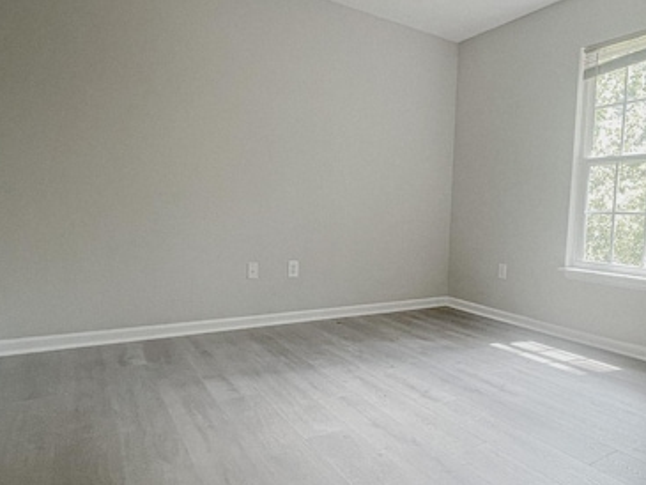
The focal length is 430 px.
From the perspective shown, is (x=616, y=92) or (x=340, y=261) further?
(x=340, y=261)

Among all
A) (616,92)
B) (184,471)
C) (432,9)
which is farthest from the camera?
(432,9)

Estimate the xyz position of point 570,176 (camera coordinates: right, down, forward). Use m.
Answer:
(1.84, -0.49, 2.91)

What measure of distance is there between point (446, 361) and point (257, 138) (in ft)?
6.86

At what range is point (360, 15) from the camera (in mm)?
3630

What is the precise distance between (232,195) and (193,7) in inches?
49.5

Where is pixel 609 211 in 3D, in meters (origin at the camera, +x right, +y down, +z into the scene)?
(2.01, -0.22, 2.69)

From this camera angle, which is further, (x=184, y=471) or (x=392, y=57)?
(x=392, y=57)

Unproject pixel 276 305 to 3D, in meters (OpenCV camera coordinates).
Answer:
(-0.30, 0.50, 3.52)

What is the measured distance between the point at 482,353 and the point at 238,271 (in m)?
1.85

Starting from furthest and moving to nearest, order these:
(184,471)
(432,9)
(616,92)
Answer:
1. (432,9)
2. (616,92)
3. (184,471)

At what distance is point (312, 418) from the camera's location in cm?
187

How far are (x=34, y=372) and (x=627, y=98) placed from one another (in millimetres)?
3853

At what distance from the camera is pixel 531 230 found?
10.6 ft

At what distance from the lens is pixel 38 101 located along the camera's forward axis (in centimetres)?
286

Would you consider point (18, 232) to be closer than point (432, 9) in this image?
Yes

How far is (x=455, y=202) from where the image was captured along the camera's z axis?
4.06m

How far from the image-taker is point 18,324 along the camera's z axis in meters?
2.89

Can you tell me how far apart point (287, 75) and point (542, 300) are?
2.62 meters

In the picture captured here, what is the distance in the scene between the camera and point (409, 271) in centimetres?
399

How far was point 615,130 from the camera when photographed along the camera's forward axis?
2668 mm

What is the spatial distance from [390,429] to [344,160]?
2410 millimetres

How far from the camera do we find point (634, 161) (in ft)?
8.33
